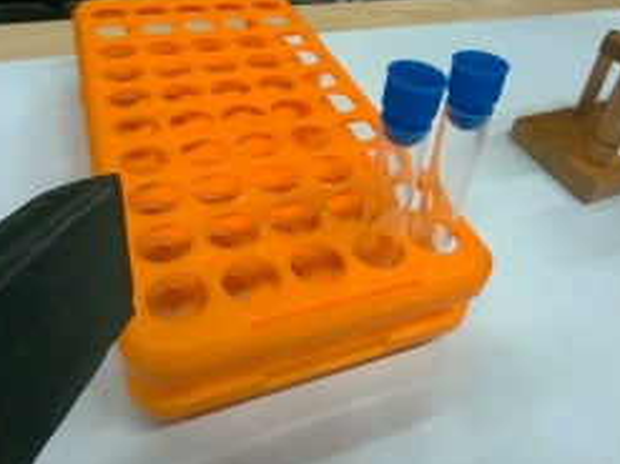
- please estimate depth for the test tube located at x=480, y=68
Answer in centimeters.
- I'd estimate 15.3 cm.
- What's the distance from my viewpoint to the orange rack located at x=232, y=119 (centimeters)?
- Maybe 24.3 cm.
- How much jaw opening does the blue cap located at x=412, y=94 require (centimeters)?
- About 1.5 cm.
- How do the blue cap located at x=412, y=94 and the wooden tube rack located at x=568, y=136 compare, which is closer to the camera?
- The blue cap sits closer.
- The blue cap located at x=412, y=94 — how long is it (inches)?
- 0.9 in.
